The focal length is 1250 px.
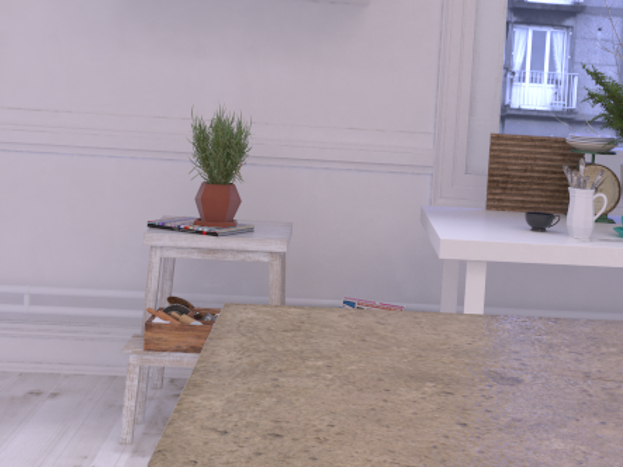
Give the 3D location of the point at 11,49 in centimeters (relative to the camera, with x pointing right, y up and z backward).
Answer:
(-95, 59, -407)

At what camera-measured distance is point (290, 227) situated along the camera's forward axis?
150 inches

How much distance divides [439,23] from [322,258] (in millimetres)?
861

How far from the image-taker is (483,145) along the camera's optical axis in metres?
4.11

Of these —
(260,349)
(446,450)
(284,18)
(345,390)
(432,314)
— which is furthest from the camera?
(284,18)

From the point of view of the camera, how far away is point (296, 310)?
0.99m

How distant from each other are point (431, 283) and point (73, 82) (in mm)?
1326

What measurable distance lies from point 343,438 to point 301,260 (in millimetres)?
3482

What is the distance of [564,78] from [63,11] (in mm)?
4025

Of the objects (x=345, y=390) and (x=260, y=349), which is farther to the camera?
(x=260, y=349)

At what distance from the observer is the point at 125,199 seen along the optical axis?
4128mm

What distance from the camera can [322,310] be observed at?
1.00 meters

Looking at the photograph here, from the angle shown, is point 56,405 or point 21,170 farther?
point 21,170

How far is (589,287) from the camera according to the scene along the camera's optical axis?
4135mm

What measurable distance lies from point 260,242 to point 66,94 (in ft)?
3.14

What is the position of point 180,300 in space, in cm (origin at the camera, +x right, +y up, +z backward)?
(-36, -18, -358)

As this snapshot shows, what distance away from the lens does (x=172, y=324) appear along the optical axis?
337cm

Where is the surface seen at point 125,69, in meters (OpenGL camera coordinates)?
(-0.59, 0.53, -4.07)

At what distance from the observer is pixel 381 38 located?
404 centimetres

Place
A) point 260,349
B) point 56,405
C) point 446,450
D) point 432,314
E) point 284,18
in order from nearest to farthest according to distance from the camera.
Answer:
point 446,450, point 260,349, point 432,314, point 56,405, point 284,18

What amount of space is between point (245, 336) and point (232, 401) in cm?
17

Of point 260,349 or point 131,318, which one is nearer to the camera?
point 260,349

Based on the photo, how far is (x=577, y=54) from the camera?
733cm
